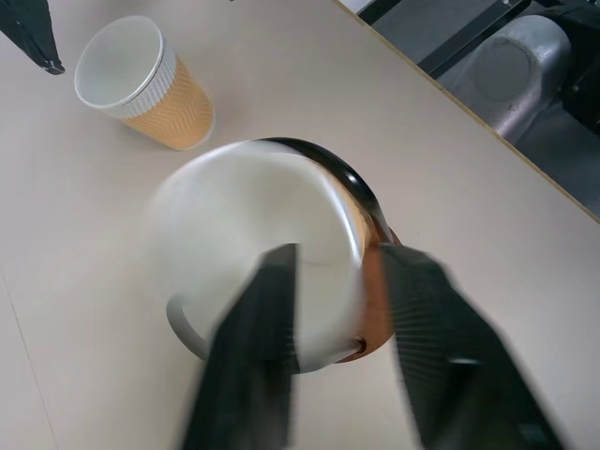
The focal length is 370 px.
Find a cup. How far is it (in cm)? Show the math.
Pixel: (165, 112)
Edges: (129, 126), (170, 46)
Apparent span = √((170 - 129)² + (126 - 46)²) = 90 px
Physical span ≈ 6.2 cm
Distance from the camera = focal length · physical span / apparent span = 370 · 6.2 / 90 = 25.5 cm
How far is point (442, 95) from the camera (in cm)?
26.1
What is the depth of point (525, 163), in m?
0.234
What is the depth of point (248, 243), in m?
0.147
